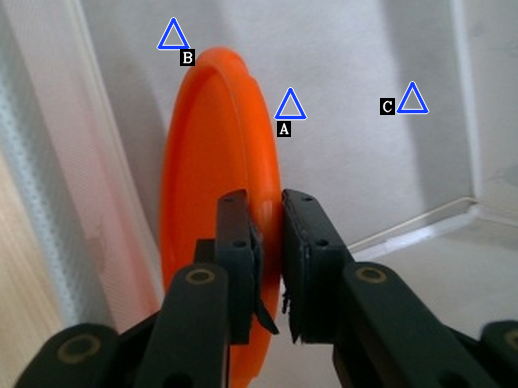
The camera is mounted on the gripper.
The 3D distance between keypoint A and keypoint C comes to 100 mm.
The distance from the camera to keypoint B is 226 mm.
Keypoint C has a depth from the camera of 282 mm.
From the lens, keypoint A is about 257 mm away.
